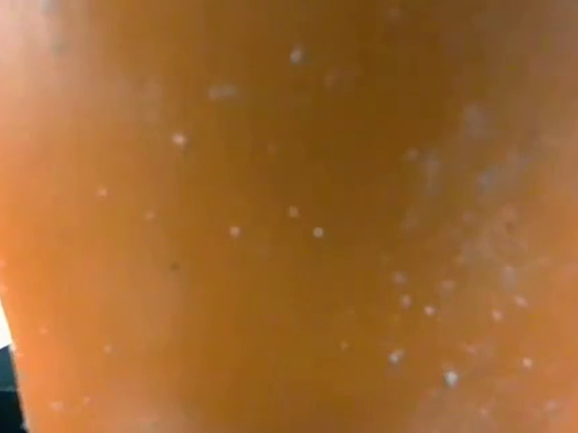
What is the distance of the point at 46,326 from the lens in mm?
49

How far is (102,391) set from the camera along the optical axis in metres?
0.051

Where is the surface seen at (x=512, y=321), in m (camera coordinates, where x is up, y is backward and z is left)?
(-0.011, -0.050, -0.024)

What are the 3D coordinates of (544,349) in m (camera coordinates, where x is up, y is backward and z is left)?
(-0.015, -0.052, -0.028)

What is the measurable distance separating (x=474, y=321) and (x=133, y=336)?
0.038 metres

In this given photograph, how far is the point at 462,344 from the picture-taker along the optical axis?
1.99 inches

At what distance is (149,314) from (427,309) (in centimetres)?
3.0

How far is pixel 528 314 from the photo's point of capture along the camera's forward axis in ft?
0.165

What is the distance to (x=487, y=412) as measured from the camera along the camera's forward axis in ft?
0.175

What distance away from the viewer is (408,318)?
0.049m

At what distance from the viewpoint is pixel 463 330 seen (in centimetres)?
5.0

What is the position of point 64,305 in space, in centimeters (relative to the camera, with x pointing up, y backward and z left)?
(-1.0, -4.8, 2.6)

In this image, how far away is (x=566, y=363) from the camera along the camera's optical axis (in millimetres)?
53

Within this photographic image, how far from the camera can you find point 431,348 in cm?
5.0

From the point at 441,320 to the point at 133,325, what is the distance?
0.112ft
